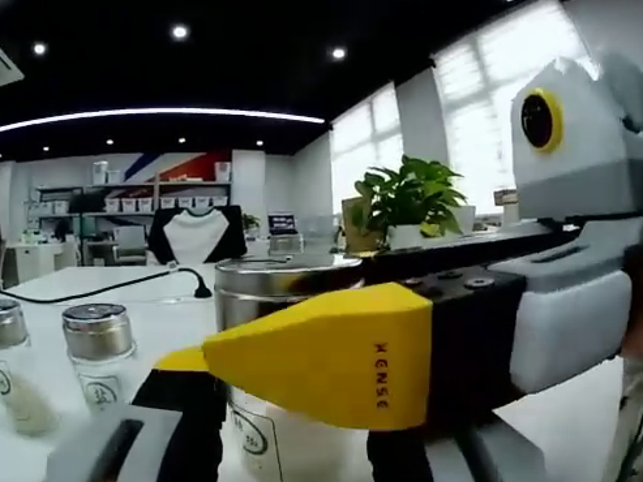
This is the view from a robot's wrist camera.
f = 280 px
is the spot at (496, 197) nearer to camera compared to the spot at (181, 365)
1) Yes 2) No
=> 2
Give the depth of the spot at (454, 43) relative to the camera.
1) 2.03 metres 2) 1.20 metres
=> 1
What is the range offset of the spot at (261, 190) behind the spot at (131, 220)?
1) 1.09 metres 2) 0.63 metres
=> 1
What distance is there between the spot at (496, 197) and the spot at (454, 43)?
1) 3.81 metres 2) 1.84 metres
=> 2
